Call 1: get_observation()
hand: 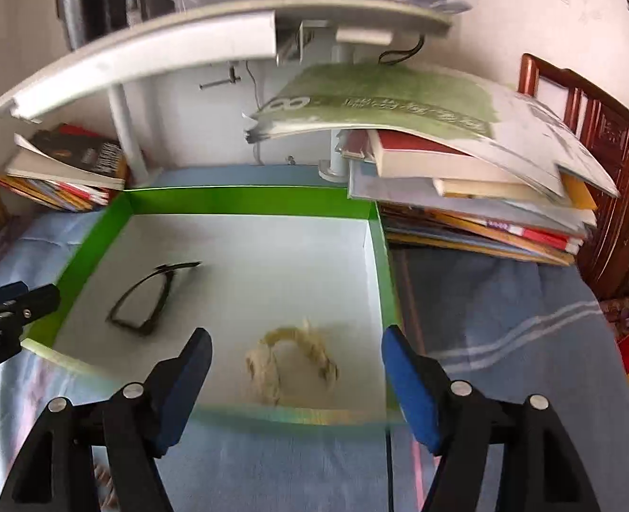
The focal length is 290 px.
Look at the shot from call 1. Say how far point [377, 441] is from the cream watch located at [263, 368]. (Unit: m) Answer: 0.098 m
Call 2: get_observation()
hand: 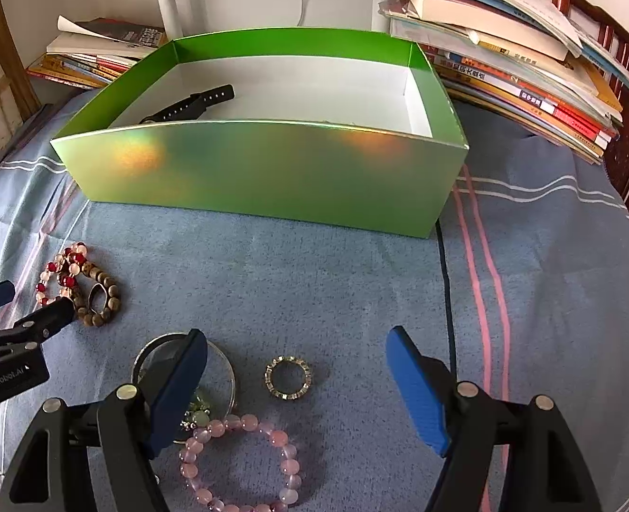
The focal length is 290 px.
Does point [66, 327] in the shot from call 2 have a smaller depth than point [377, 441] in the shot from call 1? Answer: Yes
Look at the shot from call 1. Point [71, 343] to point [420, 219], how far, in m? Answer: 0.367 m
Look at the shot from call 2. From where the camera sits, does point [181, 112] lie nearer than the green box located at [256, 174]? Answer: No
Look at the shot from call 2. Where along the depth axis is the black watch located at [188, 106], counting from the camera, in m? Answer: 0.238 m
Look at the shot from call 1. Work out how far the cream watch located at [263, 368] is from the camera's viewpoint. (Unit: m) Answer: 0.177 m
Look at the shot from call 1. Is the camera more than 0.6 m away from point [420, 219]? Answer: No
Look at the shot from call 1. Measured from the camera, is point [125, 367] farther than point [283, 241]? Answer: No
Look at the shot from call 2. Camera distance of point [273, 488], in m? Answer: 0.102 m
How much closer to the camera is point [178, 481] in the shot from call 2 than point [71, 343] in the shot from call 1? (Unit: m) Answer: 0.084 m
